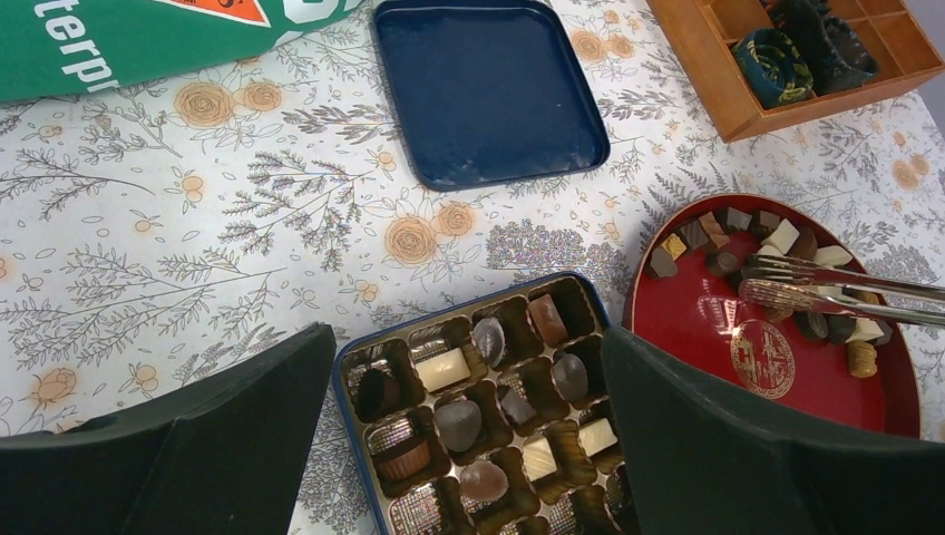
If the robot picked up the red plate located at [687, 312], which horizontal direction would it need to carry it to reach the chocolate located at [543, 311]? left
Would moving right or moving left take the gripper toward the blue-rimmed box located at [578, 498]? right
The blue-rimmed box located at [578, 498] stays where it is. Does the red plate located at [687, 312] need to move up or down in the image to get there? down
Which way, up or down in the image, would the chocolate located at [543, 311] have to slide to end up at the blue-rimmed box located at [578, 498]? down
